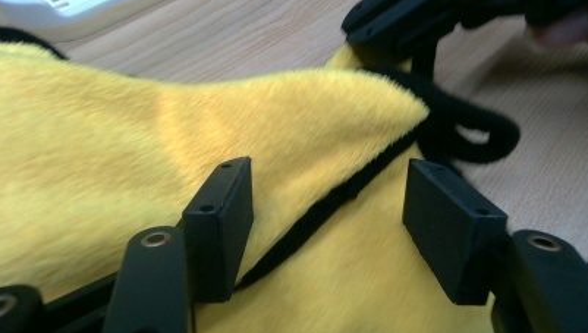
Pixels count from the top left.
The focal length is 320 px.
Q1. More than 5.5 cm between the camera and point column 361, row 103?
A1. Yes.

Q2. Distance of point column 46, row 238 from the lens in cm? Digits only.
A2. 7.7

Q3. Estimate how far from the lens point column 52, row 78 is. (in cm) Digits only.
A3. 11.4

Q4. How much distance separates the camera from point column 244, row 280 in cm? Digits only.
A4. 9.4

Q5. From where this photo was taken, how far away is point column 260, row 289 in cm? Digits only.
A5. 9.8

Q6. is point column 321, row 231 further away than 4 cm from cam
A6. Yes.

